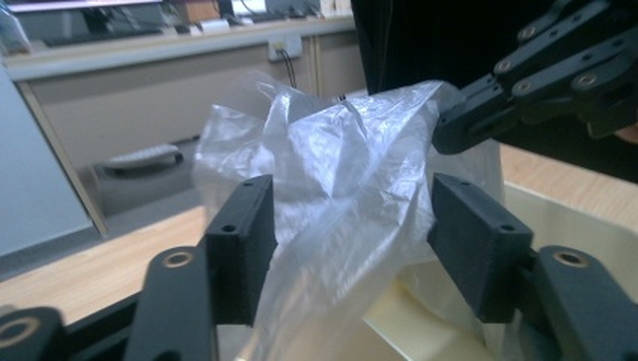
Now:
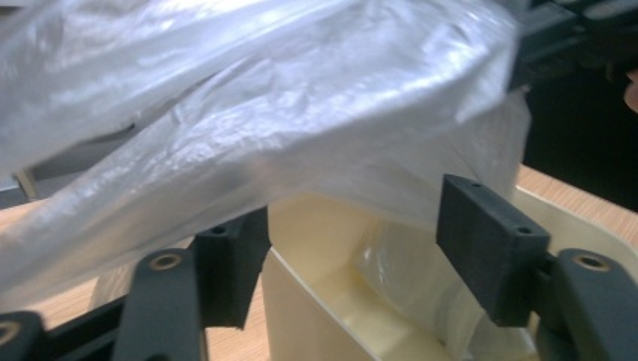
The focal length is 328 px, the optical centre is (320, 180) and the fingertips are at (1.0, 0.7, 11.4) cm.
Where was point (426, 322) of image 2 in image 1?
[465, 324]
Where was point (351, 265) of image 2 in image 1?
[397, 277]
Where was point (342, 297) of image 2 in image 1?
[390, 305]
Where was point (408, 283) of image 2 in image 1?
[439, 289]
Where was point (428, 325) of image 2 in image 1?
[467, 327]
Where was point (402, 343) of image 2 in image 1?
[448, 345]
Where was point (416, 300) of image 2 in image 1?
[448, 303]
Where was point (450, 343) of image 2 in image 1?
[488, 344]
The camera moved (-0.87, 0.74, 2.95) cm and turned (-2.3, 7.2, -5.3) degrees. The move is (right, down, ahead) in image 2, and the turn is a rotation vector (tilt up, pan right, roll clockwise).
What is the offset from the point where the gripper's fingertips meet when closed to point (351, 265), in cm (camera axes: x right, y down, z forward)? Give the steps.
Match in image 1: (397, 277)
Lens distortion: small
Without the rotation = (397, 277) rotated by (2.3, -7.2, 5.3) degrees = (346, 266)
Shift in x = 346 - 351 = -5 px, too small to triangulate
Estimated depth ≈ 33.0 cm
Right of the camera = (x - centre x) · depth / focal length = (351 - 320) · 33.0 / 328 = 3.1 cm
Down from the camera = (y - centre y) · depth / focal length = (265 - 180) · 33.0 / 328 = 8.6 cm
Offset = (right, down, depth) - fingertips = (3.1, 8.6, 33.0) - (1.0, 0.7, 11.4) = (2.1, 7.9, 21.6) cm
Between the fingers? no
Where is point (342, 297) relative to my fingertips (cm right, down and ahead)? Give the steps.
Match in image 1: (390, 305)
Lens distortion: small, but there's too little parallax to triangulate reliably
Estimated depth ≈ 32.1 cm
Right of the camera = (x - centre x) · depth / focal length = (342 - 320) · 32.1 / 328 = 2.2 cm
Down from the camera = (y - centre y) · depth / focal length = (297 - 180) · 32.1 / 328 = 11.5 cm
Offset = (right, down, depth) - fingertips = (2.2, 11.5, 32.1) - (1.0, 0.7, 11.4) = (1.2, 10.8, 20.7) cm
Between the fingers? no
